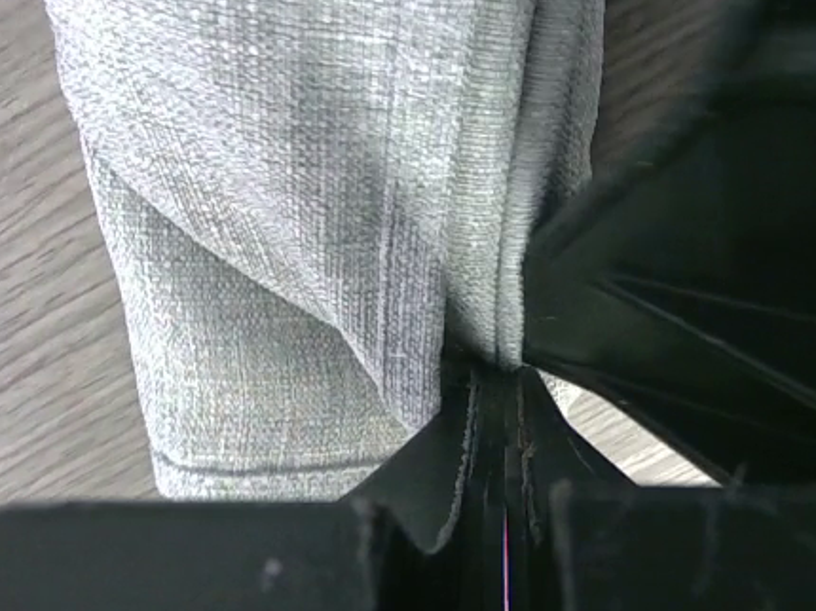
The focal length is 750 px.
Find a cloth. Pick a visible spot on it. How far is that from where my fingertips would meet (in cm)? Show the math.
Where the fingertips would meet: pixel (501, 378), depth ≈ 14.9 cm
Cloth: pixel (329, 31), depth ≈ 10.3 cm
Forward = object depth - fingertip depth = 10.3 - 14.9 = -4.6 cm
Right of the fingertips ≈ -2.3 cm
Down from the fingertips ≈ -5.4 cm
Distance = √(forward² + right² + down²) = √((-4.6)² + (-2.3)² + (-5.4)²) = 7.5 cm
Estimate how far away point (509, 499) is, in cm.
8.2
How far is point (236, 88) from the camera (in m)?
0.103
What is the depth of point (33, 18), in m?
0.116
